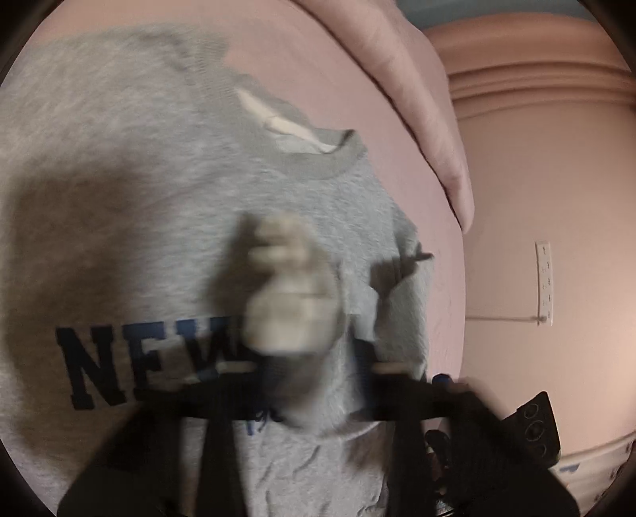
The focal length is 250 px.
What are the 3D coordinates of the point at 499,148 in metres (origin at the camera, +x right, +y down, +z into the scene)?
(1.096, -0.689, 1.094)

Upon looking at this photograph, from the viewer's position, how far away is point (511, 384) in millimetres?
911

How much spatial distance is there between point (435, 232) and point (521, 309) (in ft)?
3.37

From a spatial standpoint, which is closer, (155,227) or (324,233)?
(155,227)

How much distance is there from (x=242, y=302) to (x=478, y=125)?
175.1 cm

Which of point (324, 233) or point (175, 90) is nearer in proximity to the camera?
point (175, 90)

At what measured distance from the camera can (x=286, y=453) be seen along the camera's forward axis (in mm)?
119

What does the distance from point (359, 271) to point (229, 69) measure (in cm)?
17.3

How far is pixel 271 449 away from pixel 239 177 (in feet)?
0.50

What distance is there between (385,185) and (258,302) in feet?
0.71

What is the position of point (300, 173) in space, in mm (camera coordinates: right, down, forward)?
(-12, -56, 150)

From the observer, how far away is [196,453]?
0.252 ft

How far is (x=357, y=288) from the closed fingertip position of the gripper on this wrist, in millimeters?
66

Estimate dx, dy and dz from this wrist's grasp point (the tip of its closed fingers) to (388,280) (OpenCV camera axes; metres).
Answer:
(0.066, -0.016, 0.099)

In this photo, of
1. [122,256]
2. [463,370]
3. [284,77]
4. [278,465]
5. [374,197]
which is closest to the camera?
[122,256]

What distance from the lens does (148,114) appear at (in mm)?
73

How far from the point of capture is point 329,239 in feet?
0.55

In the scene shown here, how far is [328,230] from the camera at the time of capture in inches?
6.61

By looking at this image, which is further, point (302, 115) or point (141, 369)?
point (302, 115)

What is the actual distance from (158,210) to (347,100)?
22.1 centimetres

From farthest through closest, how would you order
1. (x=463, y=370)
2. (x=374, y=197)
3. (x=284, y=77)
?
(x=463, y=370) > (x=374, y=197) > (x=284, y=77)

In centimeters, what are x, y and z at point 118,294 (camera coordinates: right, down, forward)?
(-7.4, 1.2, 6.8)

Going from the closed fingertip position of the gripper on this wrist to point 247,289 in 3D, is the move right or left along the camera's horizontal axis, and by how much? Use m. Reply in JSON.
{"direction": "left", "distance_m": 0.035}

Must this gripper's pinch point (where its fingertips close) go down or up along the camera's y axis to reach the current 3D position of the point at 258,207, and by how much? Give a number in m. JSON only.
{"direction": "up", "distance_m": 0.063}

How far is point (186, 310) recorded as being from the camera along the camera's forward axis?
9.1cm

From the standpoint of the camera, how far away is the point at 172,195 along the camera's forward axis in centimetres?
8.8

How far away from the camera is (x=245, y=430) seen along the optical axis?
0.10 meters
